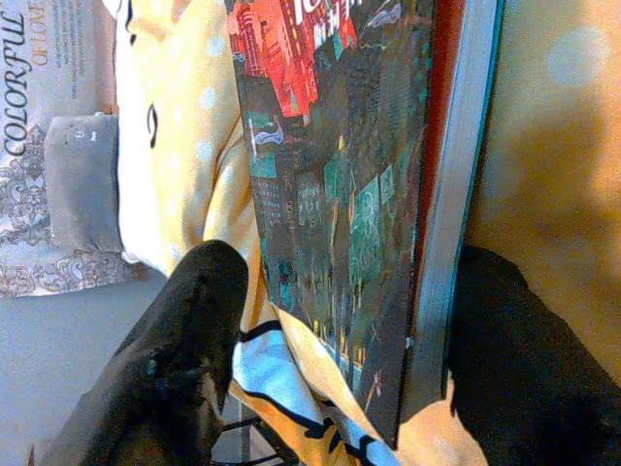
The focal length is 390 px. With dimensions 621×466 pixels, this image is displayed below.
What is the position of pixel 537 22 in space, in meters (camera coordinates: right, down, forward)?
(0.043, -0.040, 0.075)

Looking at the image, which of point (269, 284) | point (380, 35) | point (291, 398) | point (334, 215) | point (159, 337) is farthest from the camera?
point (291, 398)

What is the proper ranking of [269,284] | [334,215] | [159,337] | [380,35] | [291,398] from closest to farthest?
[159,337] → [380,35] → [334,215] → [269,284] → [291,398]

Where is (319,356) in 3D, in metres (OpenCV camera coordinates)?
(0.005, 0.066, 0.205)

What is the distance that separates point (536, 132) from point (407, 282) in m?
0.040

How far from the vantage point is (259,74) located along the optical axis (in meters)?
0.155

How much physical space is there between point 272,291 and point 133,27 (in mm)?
255

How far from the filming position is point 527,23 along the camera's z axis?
0.249ft

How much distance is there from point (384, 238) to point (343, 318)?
0.165ft

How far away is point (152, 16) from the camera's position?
0.946ft

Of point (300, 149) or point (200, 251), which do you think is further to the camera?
point (300, 149)

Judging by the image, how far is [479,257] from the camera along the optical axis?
84mm

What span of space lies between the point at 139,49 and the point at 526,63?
0.322m

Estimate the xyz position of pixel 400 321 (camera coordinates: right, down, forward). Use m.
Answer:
(0.020, 0.020, 0.087)

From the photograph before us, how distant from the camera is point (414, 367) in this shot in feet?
0.283

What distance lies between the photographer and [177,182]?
0.705 ft

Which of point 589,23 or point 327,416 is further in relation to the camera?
point 327,416

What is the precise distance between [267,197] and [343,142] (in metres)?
0.069

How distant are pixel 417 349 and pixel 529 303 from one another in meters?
0.025

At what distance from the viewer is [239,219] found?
21.6cm

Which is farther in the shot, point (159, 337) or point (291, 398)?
point (291, 398)

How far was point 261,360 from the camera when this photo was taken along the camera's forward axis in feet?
0.791

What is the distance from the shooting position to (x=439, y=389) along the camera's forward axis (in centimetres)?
8.7
